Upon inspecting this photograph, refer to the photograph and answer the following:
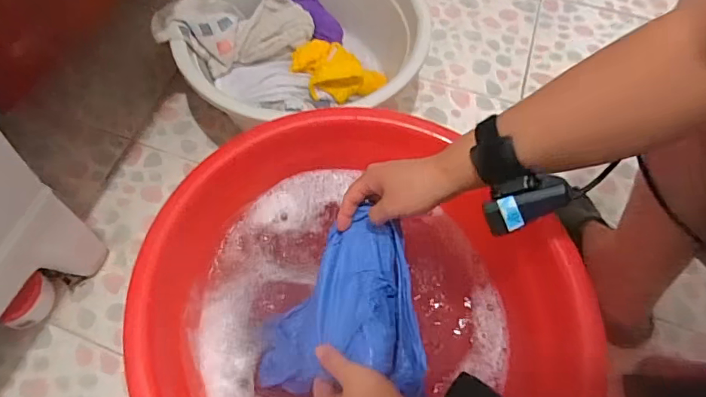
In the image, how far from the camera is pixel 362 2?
2.628 feet

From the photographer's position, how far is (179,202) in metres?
0.57

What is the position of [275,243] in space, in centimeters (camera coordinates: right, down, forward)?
(-10.2, 5.7, 61.5)

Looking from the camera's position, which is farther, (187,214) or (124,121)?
(124,121)

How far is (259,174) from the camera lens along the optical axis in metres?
0.62

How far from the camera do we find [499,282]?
0.58 metres

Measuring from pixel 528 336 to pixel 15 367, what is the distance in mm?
650

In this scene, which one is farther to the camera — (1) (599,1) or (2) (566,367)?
(1) (599,1)

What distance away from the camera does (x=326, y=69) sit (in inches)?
29.46

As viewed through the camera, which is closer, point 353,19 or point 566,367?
point 566,367

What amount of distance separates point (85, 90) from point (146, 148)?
0.539 feet

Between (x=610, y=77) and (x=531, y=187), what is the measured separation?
0.11 meters

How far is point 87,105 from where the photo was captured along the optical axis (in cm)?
77.2

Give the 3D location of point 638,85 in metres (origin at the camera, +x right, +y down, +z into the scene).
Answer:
(0.201, -0.082, 0.364)

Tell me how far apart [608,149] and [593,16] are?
683 millimetres

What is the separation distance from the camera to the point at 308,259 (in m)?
0.61

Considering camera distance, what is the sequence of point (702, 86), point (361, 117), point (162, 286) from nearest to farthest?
1. point (702, 86)
2. point (162, 286)
3. point (361, 117)

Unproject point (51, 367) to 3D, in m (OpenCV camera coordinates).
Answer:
(-0.396, 0.222, 0.605)

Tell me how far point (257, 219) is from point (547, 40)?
642 millimetres

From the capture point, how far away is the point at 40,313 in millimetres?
620

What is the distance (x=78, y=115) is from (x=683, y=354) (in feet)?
3.10

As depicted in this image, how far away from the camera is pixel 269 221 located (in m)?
0.62

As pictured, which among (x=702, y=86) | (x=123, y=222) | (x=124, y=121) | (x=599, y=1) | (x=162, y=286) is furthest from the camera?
(x=599, y=1)
